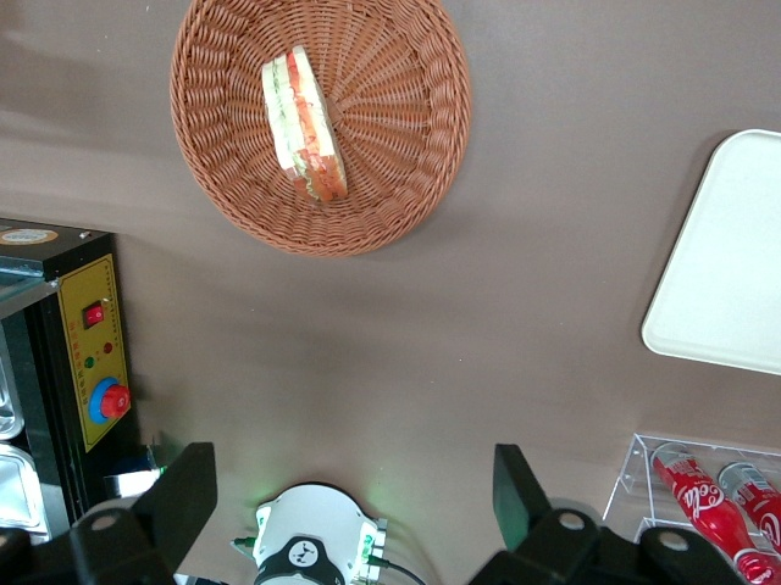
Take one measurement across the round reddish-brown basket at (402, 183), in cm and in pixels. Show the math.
True size: about 29.3 cm
Edges: (175, 128), (469, 128)
Apparent size = 469 - 175 = 294 px
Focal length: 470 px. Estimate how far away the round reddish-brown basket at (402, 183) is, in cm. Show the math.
Depth = focal length * true size / apparent size = 470 * 29.3 / 294 = 46.8 cm
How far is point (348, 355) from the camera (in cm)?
62.5
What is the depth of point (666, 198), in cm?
51.7
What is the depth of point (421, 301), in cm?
58.7
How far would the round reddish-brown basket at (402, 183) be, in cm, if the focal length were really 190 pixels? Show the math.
Depth = focal length * true size / apparent size = 190 * 29.3 / 294 = 18.9 cm
